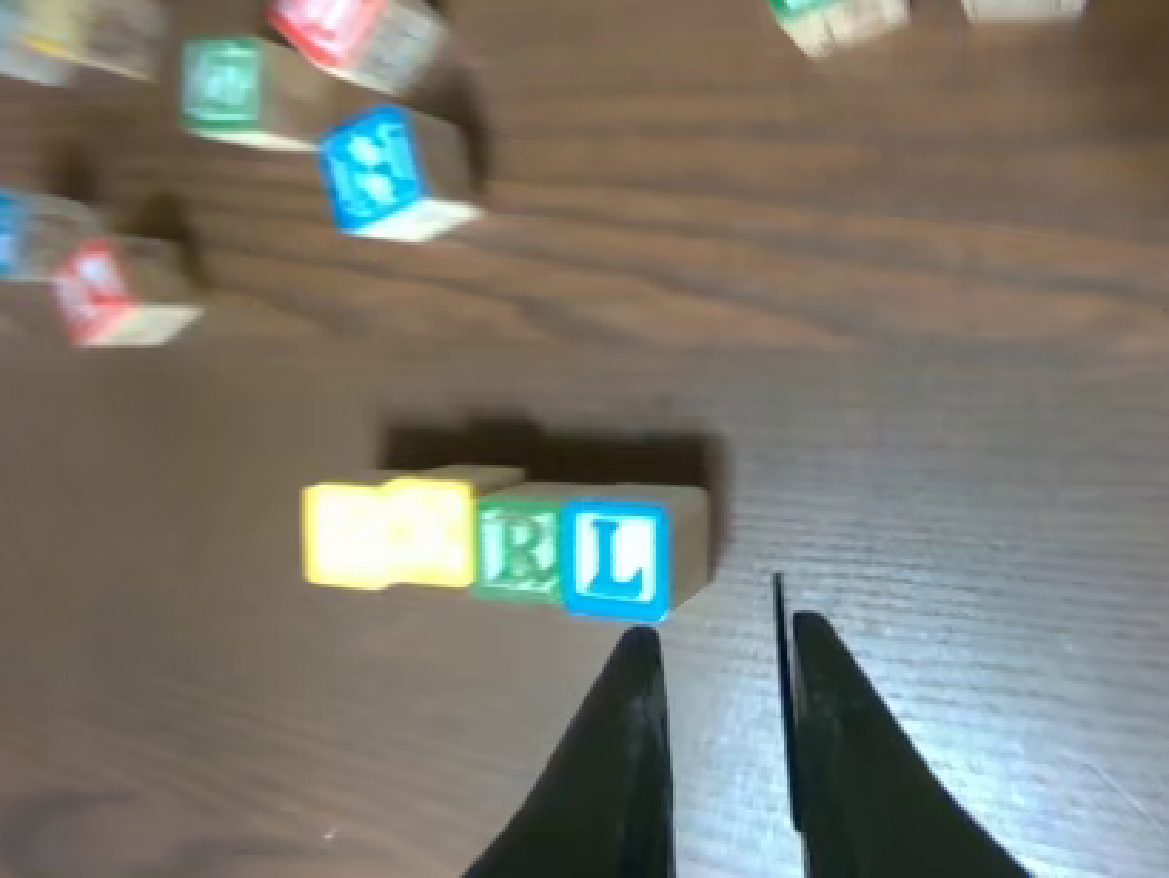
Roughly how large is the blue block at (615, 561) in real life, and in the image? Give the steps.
Real size ≈ 3.1 cm
Edge pixels: (615, 503), (615, 620)
Apparent size = 620 − 503 = 117 px
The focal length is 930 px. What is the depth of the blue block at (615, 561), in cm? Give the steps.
Distance from the camera = focal length × real size ÷ apparent size = 930 × 3.1 ÷ 117 = 24.6 cm
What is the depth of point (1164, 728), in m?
0.222
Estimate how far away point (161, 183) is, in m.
0.344
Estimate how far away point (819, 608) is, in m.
0.254
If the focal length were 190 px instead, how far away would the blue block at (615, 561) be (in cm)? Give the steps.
Distance from the camera = focal length × real size ÷ apparent size = 190 × 3.1 ÷ 117 = 5.0 cm
